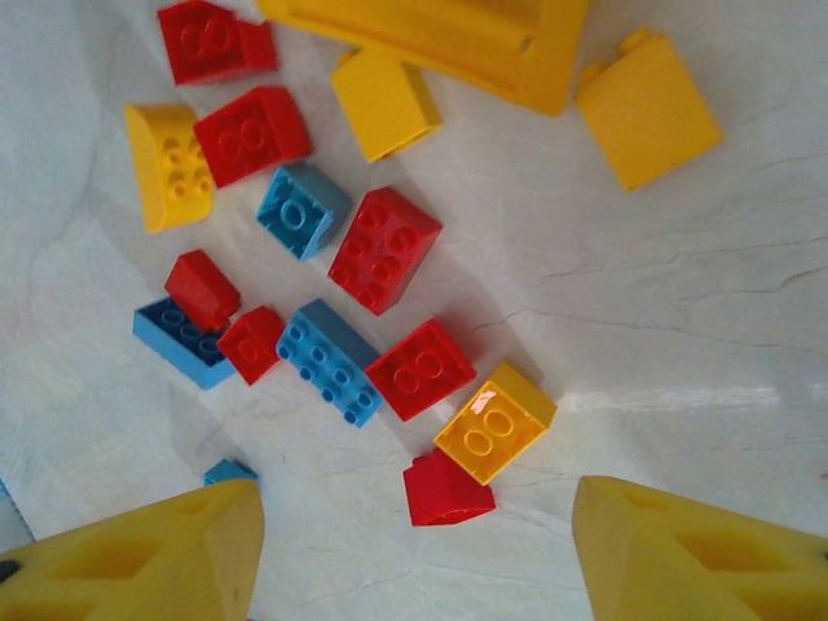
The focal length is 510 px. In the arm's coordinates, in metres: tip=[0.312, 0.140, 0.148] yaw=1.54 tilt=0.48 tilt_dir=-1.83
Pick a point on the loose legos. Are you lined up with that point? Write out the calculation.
Loose legos: pixel (384, 247)
Going straight down, the gripper lands at: (566, 292)
Gap right in the image: about -0.075 m
Gap up in the image: about 0.016 m
Image right, in the arm's axes = (cos(yaw), sin(yaw)) = (cos(1.54), sin(1.54)) = (0.031, 1.000)
Image up, in the arm's axes = (-sin(yaw), cos(yaw)) = (-1.000, 0.031)
Move = gap right * image right + gap up * image up = -0.075 * (0.031, 1.000) + 0.016 * (-1.000, 0.031) = (-0.018, -0.075) m
New position = tip + move = (0.312, 0.140) + (-0.018, -0.075) = (0.294, 0.065) m
Distance to move = sqrt((-0.018)^2 + (-0.075)^2) = 0.077 m
Lined up (within 0.02 m)? 0.077 >= 0.02, so no
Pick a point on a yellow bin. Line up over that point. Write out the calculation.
Yellow bin: pixel (440, 32)
Going straight down, the gripper lands at: (566, 292)
Gap right in the image: about -0.037 m
Gap up in the image: about 0.092 m
Image right, in the arm's axes = (cos(yaw), sin(yaw)) = (cos(1.54), sin(1.54)) = (0.031, 1.000)
Image up, in the arm's axes = (-sin(yaw), cos(yaw)) = (-1.000, 0.031)
Move = gap right * image right + gap up * image up = -0.037 * (0.031, 1.000) + 0.092 * (-1.000, 0.031) = (-0.093, -0.034) m
New position = tip + move = (0.312, 0.140) + (-0.093, -0.034) = (0.219, 0.106) m
Distance to move = sqrt((-0.093)^2 + (-0.034)^2) = 0.099 m
Lined up before moving (within 0.02 m)? 0.099 >= 0.02, so no
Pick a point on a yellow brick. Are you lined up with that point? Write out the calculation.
Yellow brick: pixel (647, 110)
Going straight down, the gripper lands at: (566, 292)
Gap right in the image: about 0.023 m
Gap up in the image: about 0.069 m
Image right, in the arm's axes = (cos(yaw), sin(yaw)) = (cos(1.54), sin(1.54)) = (0.031, 1.000)
Image up, in the arm's axes = (-sin(yaw), cos(yaw)) = (-1.000, 0.031)
Move = gap right * image right + gap up * image up = 0.023 * (0.031, 1.000) + 0.069 * (-1.000, 0.031) = (-0.068, 0.025) m
New position = tip + move = (0.312, 0.140) + (-0.068, 0.025) = (0.244, 0.165) m
Distance to move = sqrt((-0.068)^2 + 0.025^2) = 0.072 m
Lined up (within 0.02 m)? 0.072 >= 0.02, so no
